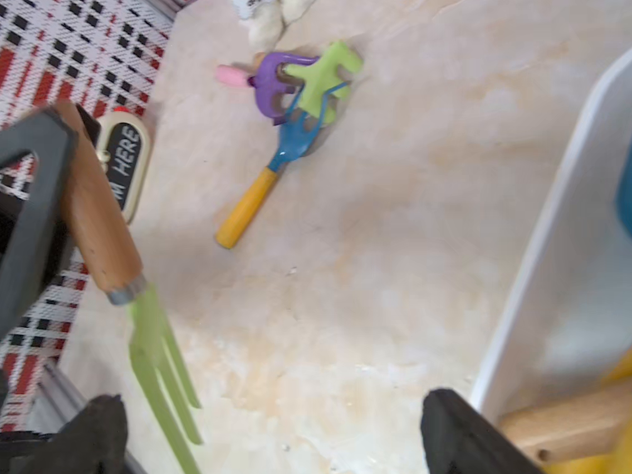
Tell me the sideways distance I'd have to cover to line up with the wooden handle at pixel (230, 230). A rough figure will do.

48 mm to the left.

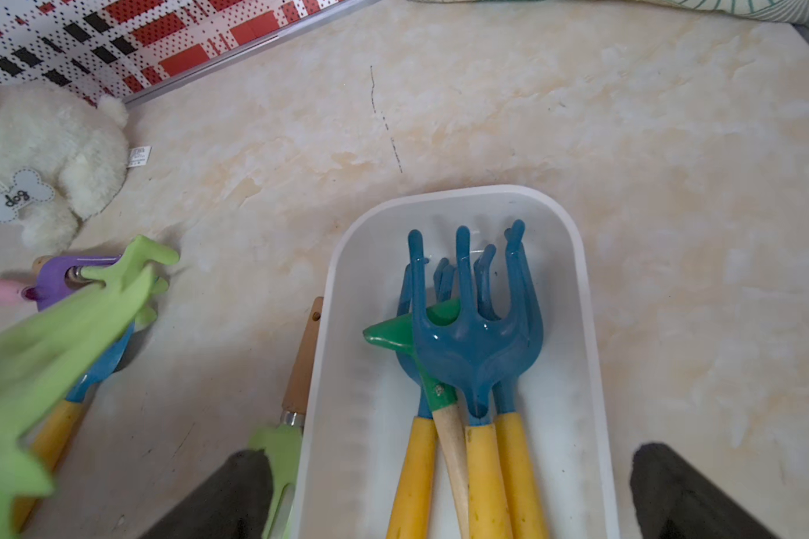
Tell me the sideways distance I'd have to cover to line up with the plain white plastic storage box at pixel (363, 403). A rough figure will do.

59 mm to the left.

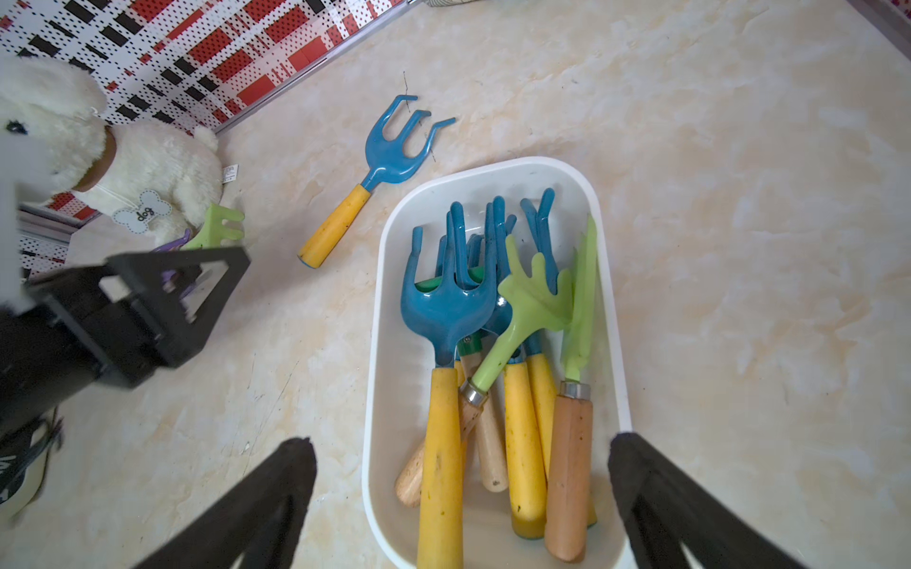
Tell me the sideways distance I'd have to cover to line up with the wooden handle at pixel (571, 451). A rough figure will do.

65 mm to the right.

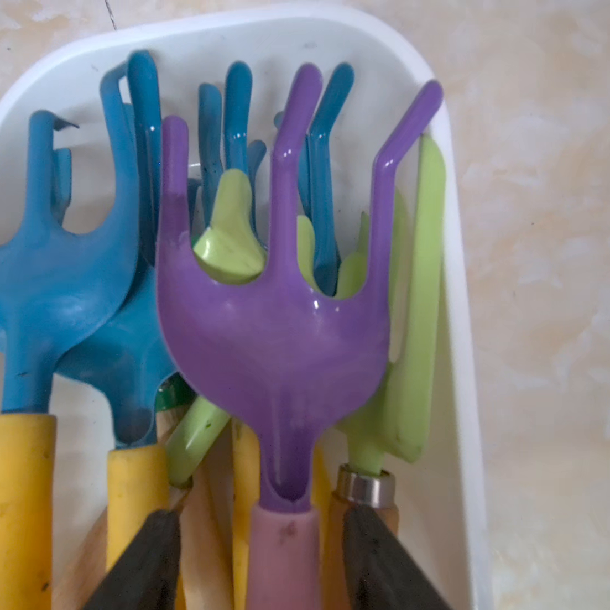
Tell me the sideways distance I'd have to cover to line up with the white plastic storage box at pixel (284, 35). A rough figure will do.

8 mm to the right.

